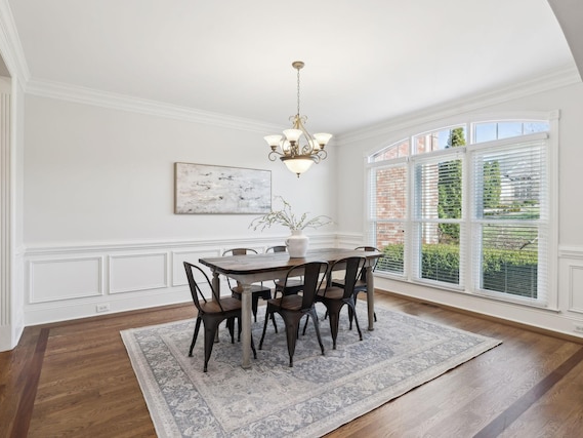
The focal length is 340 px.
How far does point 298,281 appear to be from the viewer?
414 centimetres

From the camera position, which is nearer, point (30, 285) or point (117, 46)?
point (117, 46)

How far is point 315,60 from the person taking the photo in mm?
3212

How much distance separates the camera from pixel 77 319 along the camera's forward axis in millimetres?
4048

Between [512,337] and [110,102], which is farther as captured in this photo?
[110,102]

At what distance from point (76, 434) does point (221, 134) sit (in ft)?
13.2

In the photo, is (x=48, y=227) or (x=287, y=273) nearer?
(x=287, y=273)

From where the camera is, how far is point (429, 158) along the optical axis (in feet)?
15.9

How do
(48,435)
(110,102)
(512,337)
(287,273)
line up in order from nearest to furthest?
(48,435), (287,273), (512,337), (110,102)

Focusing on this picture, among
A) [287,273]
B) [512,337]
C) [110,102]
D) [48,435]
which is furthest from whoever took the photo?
[110,102]

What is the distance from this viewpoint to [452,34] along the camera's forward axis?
273cm

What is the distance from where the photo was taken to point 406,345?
10.7ft

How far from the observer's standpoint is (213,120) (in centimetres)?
499

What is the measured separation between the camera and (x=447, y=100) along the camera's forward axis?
4324 millimetres

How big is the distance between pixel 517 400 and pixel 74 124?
511 cm

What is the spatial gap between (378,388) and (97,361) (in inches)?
94.2

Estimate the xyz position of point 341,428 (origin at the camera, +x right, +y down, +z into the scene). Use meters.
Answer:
(0.31, 1.27, 2.03)

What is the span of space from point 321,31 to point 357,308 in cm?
332

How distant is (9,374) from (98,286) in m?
1.57

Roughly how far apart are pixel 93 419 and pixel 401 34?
356 cm

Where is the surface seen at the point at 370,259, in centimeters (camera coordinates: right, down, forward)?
(87, 44, 367)

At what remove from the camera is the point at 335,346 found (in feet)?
10.3

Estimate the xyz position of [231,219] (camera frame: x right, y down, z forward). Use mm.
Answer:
(-930, 0, 5186)
